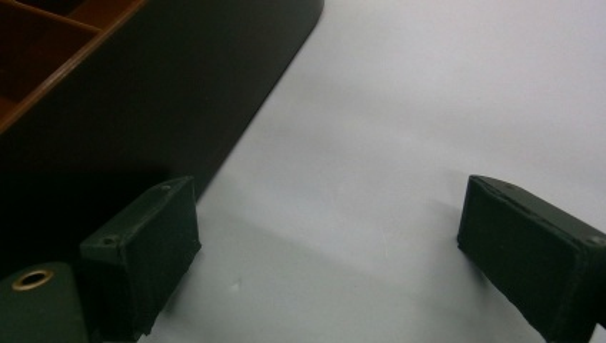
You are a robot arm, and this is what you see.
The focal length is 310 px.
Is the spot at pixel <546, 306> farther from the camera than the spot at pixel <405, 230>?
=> nope
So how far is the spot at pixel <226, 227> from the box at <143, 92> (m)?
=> 0.053 m
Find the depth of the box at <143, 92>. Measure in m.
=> 0.071 m
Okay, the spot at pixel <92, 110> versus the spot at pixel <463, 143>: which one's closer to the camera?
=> the spot at pixel <92, 110>
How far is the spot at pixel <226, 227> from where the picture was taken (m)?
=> 0.106 m
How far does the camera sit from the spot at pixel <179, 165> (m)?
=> 0.092 m
